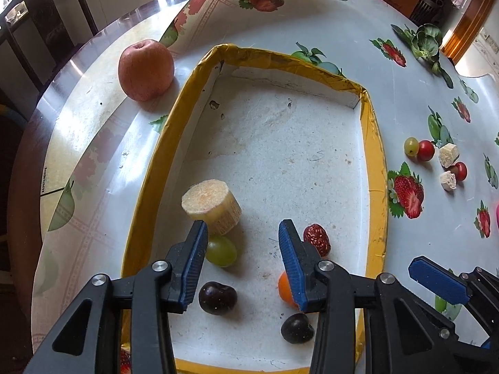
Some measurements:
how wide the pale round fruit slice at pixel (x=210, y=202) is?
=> 4.2 centimetres
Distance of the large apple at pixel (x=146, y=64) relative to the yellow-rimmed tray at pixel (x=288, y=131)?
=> 16.8 centimetres
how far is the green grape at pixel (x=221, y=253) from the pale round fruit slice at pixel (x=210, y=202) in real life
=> 3.9 centimetres
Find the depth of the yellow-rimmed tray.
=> 21.9 centimetres
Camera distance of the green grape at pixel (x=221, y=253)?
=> 14.7 centimetres
